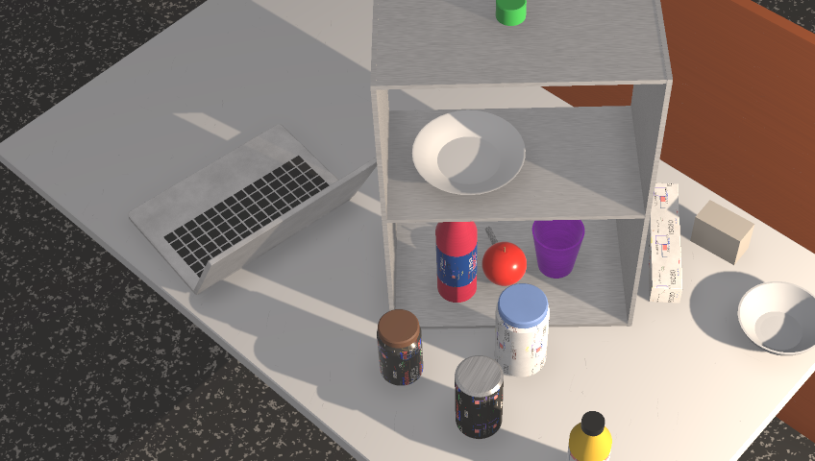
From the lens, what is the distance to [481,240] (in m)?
2.083

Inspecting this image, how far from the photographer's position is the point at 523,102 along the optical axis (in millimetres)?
2271

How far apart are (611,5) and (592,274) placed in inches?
20.19

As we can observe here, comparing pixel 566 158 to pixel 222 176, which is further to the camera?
pixel 222 176

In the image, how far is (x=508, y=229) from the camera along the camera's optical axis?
209.5cm

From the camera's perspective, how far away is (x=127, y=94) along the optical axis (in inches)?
91.27

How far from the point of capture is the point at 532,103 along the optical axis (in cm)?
226.9

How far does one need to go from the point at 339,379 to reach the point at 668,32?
81.2 cm

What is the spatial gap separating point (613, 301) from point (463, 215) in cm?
34.2

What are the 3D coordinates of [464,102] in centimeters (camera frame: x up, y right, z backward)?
(21.9, 9.7, -227.6)

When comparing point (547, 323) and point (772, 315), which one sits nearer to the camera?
point (547, 323)

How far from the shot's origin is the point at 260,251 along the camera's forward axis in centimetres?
204.8

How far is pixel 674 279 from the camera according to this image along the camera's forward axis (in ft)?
6.511

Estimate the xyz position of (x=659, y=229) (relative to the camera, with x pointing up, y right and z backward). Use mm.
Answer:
(2, 386, -2045)

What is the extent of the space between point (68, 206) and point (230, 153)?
0.275 m

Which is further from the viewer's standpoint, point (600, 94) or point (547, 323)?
point (600, 94)

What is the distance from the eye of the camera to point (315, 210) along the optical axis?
202.7 centimetres
